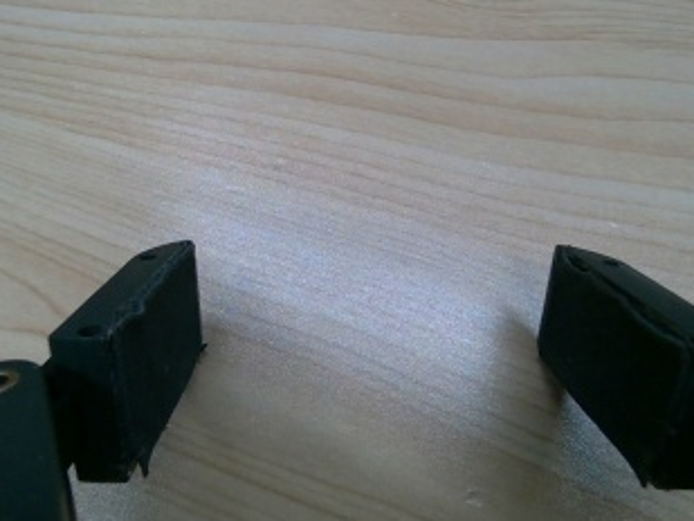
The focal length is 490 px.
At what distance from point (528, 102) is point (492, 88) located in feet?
0.035

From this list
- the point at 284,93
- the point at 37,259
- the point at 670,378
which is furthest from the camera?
the point at 284,93

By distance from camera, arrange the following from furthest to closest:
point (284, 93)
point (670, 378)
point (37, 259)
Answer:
1. point (284, 93)
2. point (37, 259)
3. point (670, 378)

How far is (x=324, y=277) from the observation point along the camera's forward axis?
0.111 metres

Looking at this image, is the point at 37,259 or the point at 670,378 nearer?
the point at 670,378

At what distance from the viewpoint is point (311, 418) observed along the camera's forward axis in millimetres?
97

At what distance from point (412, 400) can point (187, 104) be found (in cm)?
9.8

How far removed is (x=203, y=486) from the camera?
90mm

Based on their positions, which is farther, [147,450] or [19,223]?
[19,223]

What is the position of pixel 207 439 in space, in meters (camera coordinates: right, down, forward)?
(-0.027, 0.035, 0.094)

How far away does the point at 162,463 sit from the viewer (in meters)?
0.092

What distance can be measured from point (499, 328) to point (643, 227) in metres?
0.046

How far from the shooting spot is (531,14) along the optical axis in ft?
0.508

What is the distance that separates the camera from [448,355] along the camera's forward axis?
0.339ft

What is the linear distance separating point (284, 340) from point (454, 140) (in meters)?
0.069

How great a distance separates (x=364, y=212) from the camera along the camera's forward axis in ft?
0.391

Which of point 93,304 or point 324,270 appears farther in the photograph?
point 324,270

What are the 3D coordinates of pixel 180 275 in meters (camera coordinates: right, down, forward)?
(-0.028, 0.002, 0.081)

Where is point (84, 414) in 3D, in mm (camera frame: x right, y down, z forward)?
(-34, 20, 61)

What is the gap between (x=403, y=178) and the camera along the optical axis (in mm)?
124

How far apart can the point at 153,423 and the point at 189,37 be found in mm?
121

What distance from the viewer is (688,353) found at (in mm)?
62
